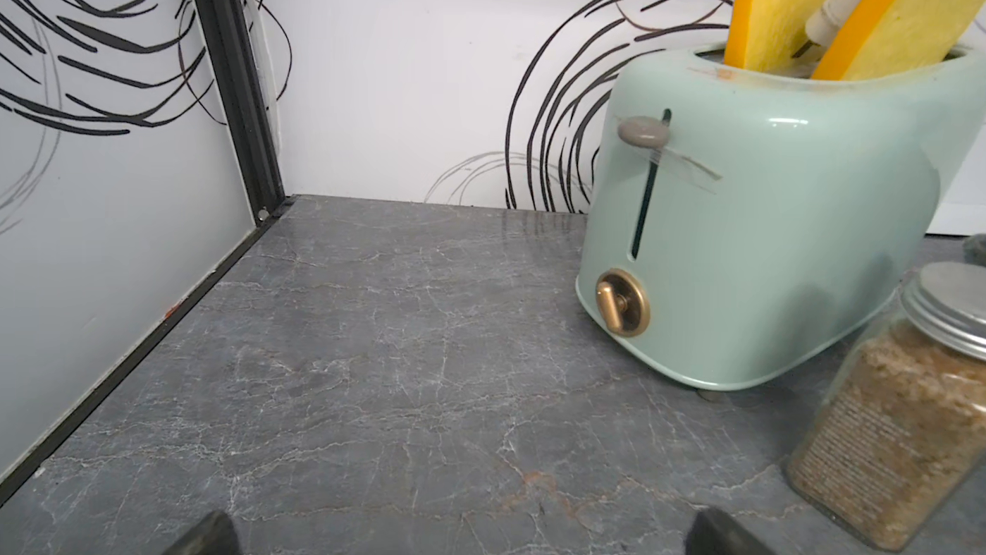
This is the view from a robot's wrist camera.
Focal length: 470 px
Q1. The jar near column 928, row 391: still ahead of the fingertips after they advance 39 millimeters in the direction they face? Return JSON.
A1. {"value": true}

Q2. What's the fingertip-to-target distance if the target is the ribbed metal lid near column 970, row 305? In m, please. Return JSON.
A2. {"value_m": 0.199}

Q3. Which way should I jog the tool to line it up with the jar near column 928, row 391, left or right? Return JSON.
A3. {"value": "right"}

